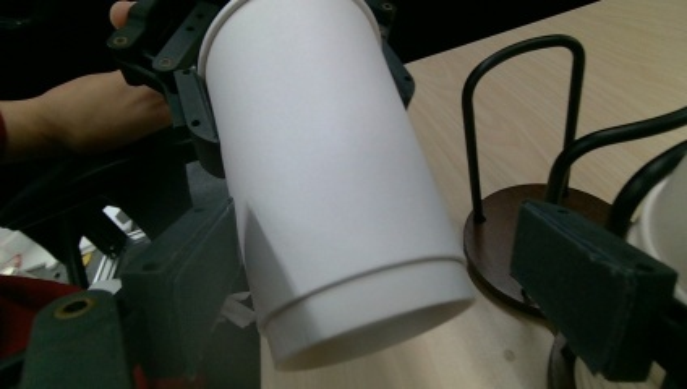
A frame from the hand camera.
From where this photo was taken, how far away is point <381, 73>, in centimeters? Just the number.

8.9

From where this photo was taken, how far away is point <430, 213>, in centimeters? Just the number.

7.3

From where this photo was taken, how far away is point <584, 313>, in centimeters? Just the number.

8.4

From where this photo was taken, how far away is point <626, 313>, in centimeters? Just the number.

7.4

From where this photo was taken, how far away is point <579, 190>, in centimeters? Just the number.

25.5

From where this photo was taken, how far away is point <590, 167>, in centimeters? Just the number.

28.2

